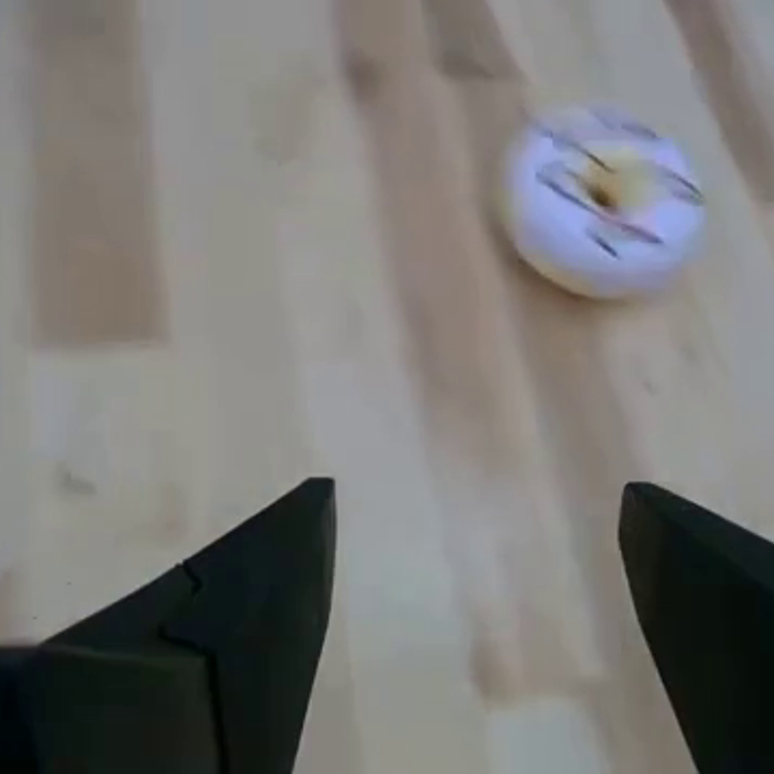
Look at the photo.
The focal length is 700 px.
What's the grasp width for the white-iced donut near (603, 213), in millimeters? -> 81mm
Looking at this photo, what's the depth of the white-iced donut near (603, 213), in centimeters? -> 27.1cm
